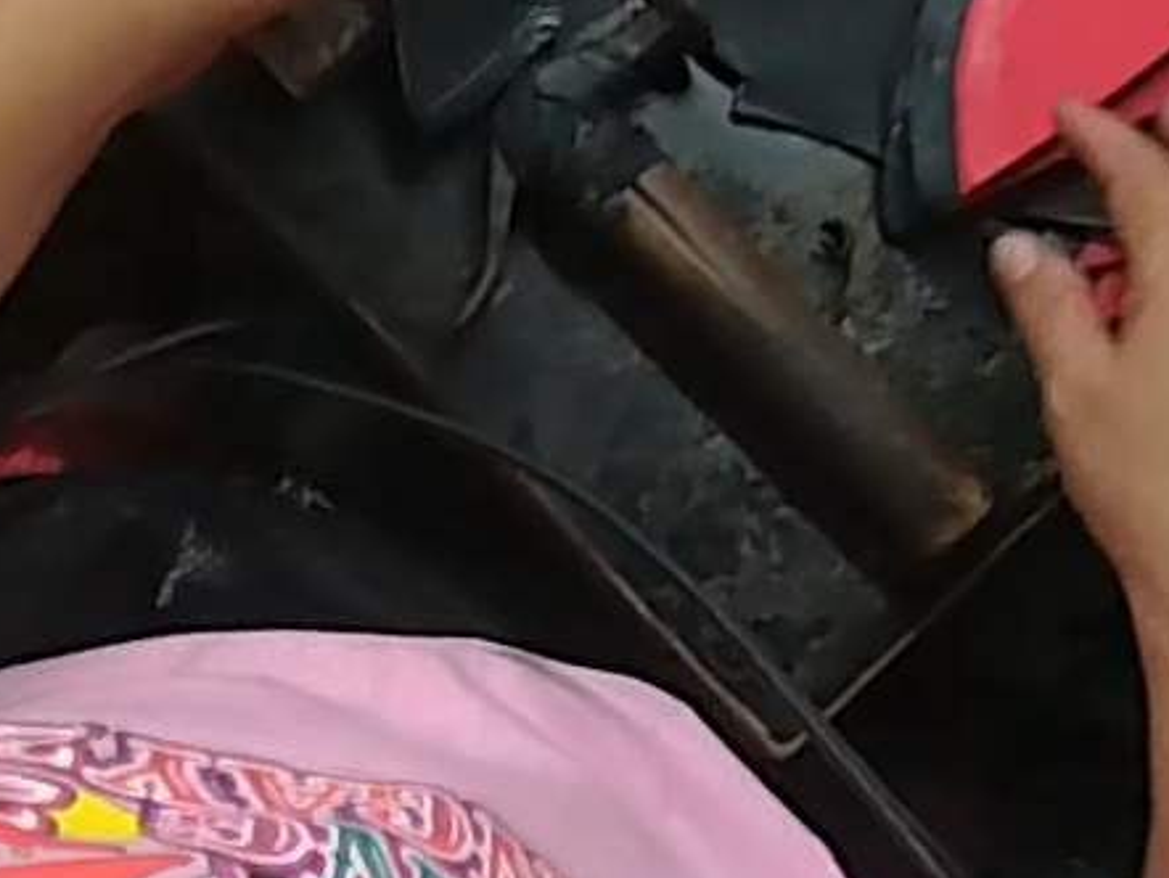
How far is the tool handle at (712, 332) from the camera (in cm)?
48.2
